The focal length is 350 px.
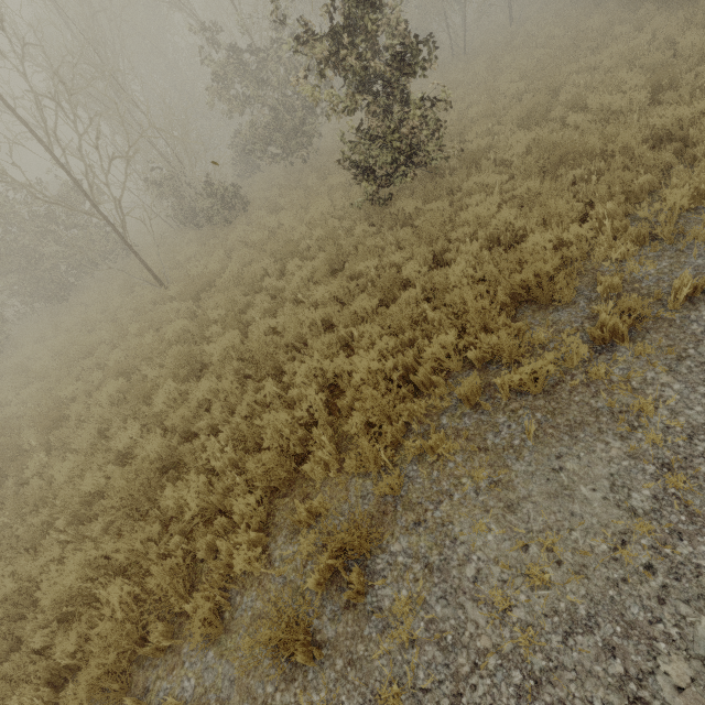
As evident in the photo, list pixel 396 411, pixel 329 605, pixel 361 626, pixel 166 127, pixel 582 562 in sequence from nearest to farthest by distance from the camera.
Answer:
1. pixel 582 562
2. pixel 361 626
3. pixel 329 605
4. pixel 396 411
5. pixel 166 127

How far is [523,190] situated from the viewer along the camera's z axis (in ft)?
22.2

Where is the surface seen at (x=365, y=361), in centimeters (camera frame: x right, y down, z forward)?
(17, 13, 485)

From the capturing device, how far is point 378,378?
4.70m

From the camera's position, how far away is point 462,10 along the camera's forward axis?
23531 mm

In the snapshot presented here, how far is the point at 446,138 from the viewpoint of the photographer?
1150 centimetres

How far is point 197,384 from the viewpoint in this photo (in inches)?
275

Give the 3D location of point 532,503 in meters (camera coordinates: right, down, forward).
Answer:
(1.66, 1.39, 3.24)

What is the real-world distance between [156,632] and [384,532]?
2.59 m

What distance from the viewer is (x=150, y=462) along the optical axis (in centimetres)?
604

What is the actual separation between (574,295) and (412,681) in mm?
4523

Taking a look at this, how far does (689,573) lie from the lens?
2.53 meters

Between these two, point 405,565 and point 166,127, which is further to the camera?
point 166,127

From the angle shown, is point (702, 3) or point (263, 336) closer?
point (263, 336)

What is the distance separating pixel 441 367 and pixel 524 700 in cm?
322

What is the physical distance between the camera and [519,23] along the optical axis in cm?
2048

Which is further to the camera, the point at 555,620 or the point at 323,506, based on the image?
the point at 323,506

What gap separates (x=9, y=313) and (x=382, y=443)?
27.0 metres

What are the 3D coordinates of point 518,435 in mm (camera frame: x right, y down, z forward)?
(1760, 883, 3742)

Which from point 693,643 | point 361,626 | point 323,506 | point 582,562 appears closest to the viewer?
point 693,643

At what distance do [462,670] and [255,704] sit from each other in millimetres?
1831

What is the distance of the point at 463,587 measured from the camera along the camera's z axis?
9.91ft

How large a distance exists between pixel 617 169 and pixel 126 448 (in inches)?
404
